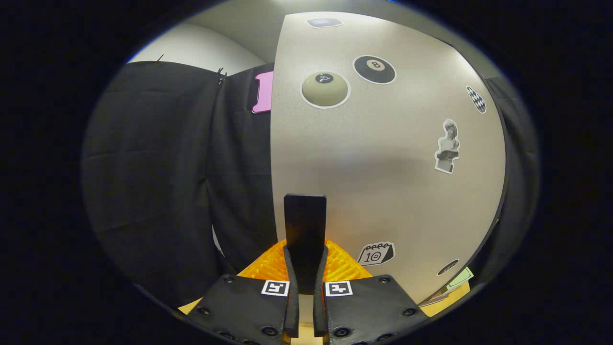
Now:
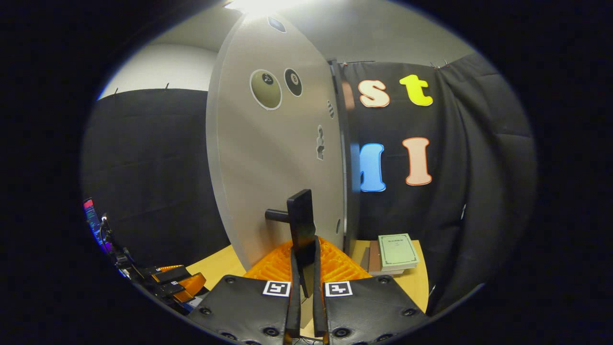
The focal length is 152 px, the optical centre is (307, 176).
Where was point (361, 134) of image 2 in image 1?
hidden
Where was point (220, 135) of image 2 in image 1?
moved
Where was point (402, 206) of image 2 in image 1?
hidden
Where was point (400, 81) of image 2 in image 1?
hidden
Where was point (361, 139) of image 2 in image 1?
hidden
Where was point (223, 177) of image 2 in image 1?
moved
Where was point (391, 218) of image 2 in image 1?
hidden
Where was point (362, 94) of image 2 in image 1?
hidden
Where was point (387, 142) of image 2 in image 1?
hidden
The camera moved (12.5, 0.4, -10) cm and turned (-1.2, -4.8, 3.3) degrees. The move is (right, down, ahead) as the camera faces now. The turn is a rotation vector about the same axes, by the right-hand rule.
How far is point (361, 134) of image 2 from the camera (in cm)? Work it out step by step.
In image 1: hidden, so can't triangulate
Depth ≈ 80.6 cm
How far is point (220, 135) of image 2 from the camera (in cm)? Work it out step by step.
In image 1: it moved, so can't triangulate
Depth ≈ 8.3 cm
